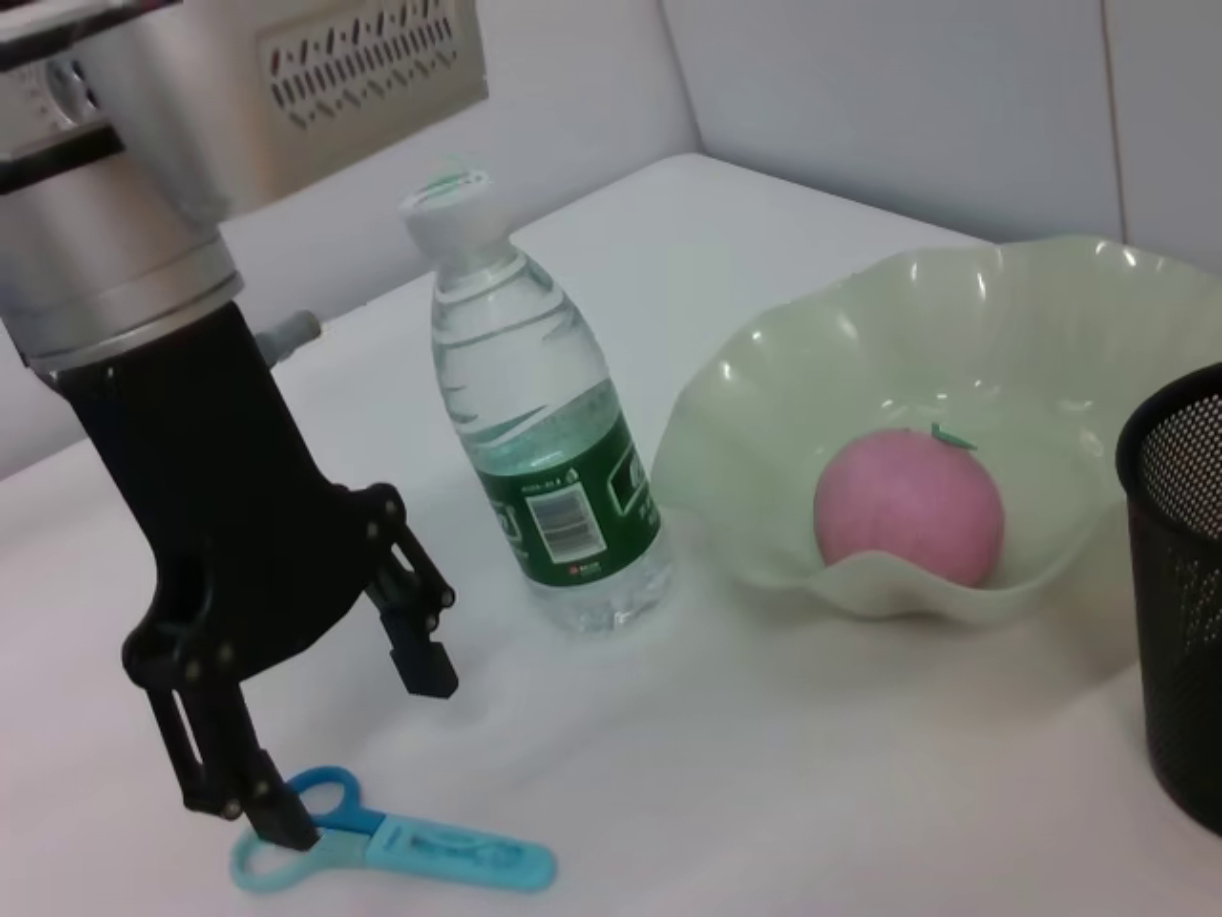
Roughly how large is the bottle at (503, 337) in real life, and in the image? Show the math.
True size ≈ 17.9 cm
Edge pixels: (432, 183), (634, 618)
Size in pixels = √((634 - 432)² + (618 - 183)²) = 480 px
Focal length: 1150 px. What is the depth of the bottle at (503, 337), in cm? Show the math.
Distance from the camera = focal length × true size / size in pixels = 1150 × 17.9 / 480 = 42.9 cm
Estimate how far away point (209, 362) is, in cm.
29.2
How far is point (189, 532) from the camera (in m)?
0.302
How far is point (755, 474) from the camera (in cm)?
46.4
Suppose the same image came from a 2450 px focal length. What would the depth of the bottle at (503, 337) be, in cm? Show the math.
Distance from the camera = focal length × true size / size in pixels = 2450 × 17.9 / 480 = 91.4 cm
